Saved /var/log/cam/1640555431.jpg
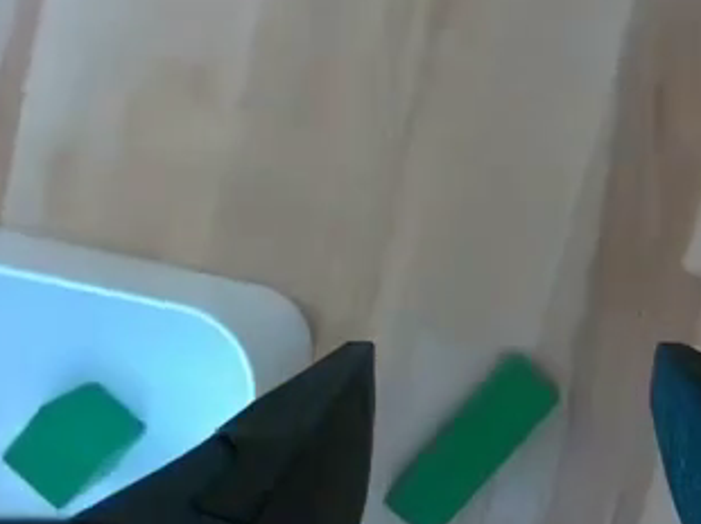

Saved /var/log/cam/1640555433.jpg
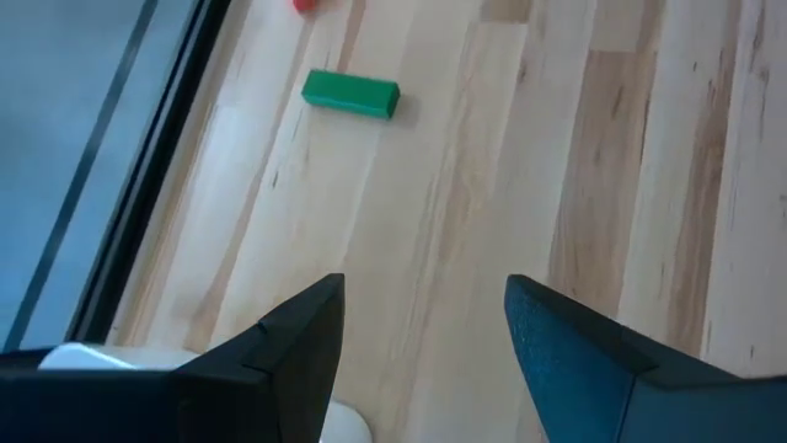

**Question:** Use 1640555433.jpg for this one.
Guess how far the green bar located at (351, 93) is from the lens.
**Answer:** 30.4 cm

